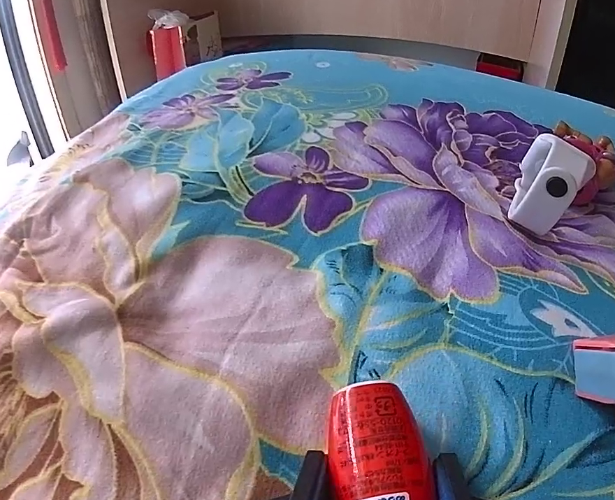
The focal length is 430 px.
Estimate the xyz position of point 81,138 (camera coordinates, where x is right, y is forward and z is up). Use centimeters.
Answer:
(-18.4, 30.9, 9.9)

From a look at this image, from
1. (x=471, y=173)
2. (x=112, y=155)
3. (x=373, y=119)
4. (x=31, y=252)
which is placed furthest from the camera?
(x=373, y=119)

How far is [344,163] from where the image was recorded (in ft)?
0.809

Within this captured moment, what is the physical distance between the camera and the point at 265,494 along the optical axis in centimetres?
11.2

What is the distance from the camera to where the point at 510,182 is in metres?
0.236

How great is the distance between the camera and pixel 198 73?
416mm

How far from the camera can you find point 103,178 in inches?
9.59

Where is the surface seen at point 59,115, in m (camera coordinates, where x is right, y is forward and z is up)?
(-0.827, 1.214, 0.490)

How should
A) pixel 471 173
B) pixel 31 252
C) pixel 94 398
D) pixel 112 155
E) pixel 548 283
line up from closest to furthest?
pixel 94 398
pixel 548 283
pixel 31 252
pixel 471 173
pixel 112 155

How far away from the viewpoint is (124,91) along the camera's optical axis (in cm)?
125.6

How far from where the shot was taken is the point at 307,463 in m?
0.106

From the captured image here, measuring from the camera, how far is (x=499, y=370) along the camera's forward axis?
0.137 m

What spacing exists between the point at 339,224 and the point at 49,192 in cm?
18.3

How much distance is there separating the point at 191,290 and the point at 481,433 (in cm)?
12.6

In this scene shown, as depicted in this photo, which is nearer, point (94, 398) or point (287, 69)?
point (94, 398)

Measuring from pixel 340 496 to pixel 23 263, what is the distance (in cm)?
19.7

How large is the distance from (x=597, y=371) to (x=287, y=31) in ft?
5.207

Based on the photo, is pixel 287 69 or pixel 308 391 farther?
pixel 287 69

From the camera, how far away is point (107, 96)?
129.6 centimetres

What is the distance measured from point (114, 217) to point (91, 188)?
0.133 feet

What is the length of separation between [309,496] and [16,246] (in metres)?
0.212

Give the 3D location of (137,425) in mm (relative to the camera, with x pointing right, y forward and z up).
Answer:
(-61, 132, -57)
